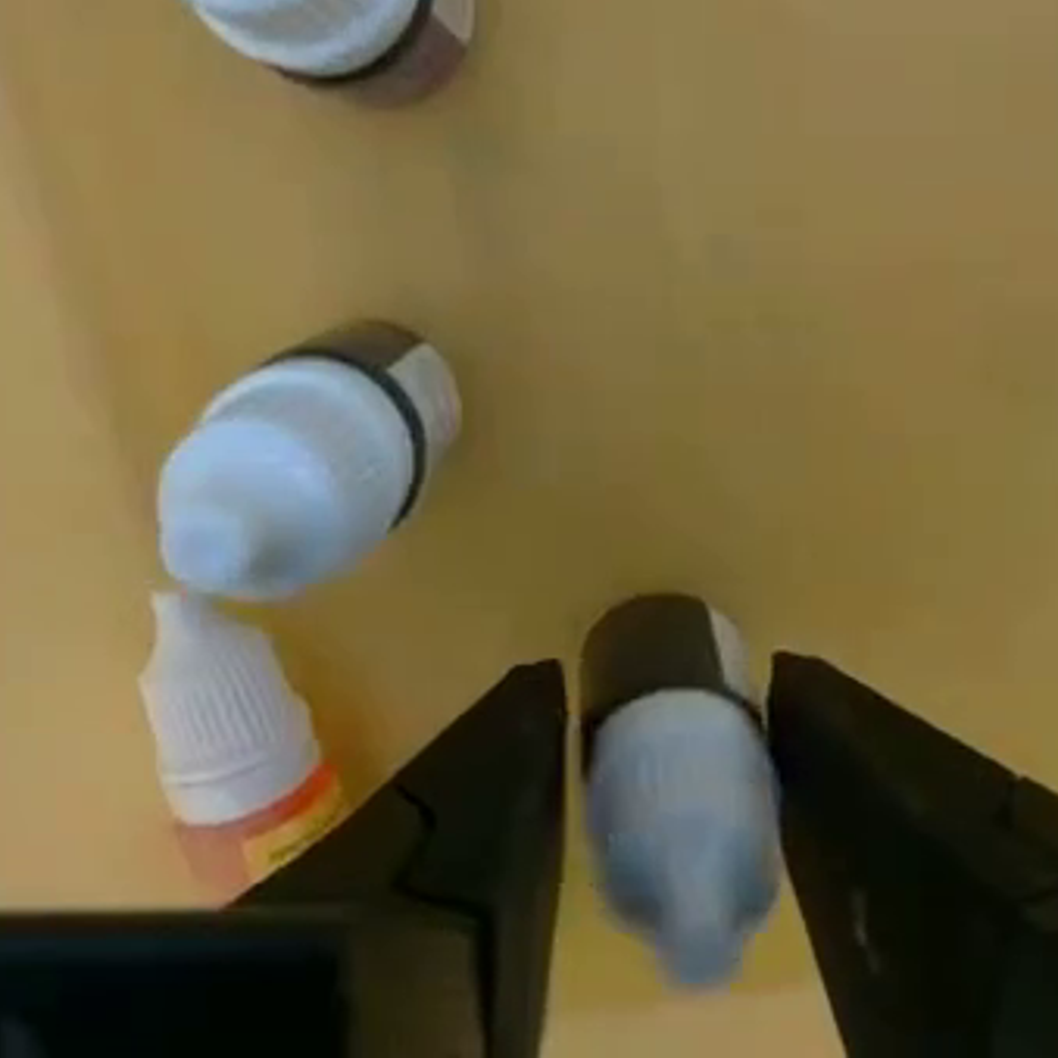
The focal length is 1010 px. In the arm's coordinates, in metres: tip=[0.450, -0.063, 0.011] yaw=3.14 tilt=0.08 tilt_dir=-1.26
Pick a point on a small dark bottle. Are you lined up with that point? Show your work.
Small dark bottle: at (669, 775)
Going straight down, the gripper lands at: (657, 682)
Error right in the image: about 0.000 m
Error up in the image: about 0.001 m
Image right, in the arm's axes = (cos(yaw), sin(yaw)) = (cos(3.14), sin(3.14)) = (-1.000, 0.002)
Image up, in the arm's axes = (-sin(yaw), cos(yaw)) = (-0.002, -1.000)
Move = error right * image right + error up * image up = 0.000 * (-1.000, 0.002) + 0.001 * (-0.002, -1.000) = (0.000, -0.001) m
Goal = tip + move = (0.450, -0.063) + (0.000, -0.001) = (0.450, -0.064) m
Length of the move = sqrt(0.000^2 + (-0.001)^2) = 0.001 m
Lined up (within 0.02 m)? 0.001 < 0.02, so yes
